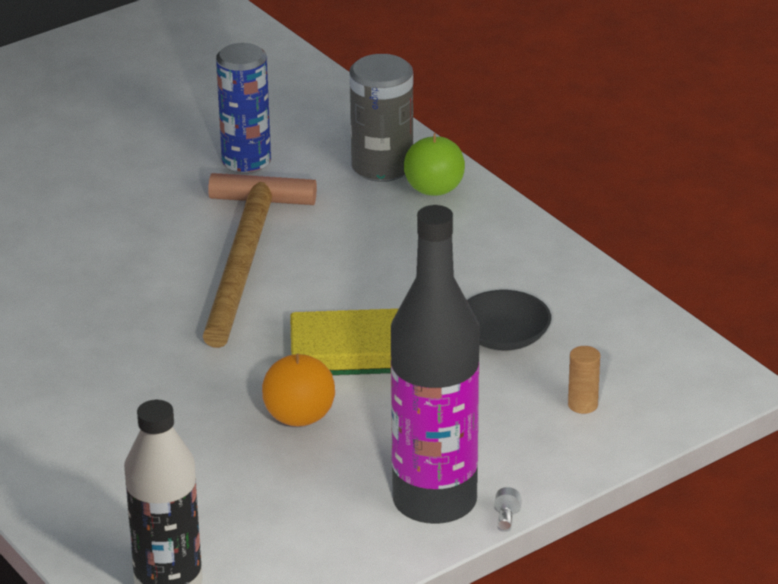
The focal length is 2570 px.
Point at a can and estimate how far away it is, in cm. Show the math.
Position in the image: (244, 107)
Edges: (240, 42), (246, 172)
Size in pixels = sqrt((246 - 240)**2 + (172 - 42)**2) = 130 px
Actual size ~ 14.0 cm
Distance from the camera = focal length * actual size / size in pixels = 2570 * 14.0 / 130 = 276.8 cm
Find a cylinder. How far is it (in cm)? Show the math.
Position in the image: (583, 379)
Edges: (582, 413), (585, 345)
Size in pixels = sqrt((585 - 582)**2 + (413 - 345)**2) = 68 px
Actual size ~ 6.5 cm
Distance from the camera = focal length * actual size / size in pixels = 2570 * 6.5 / 68 = 245.7 cm
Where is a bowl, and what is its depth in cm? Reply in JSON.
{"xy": [509, 318], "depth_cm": 250.3}
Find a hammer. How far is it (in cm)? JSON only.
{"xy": [247, 238], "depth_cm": 258.5}
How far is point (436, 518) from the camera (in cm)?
225.5
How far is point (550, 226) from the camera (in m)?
2.64
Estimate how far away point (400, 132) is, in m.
2.68
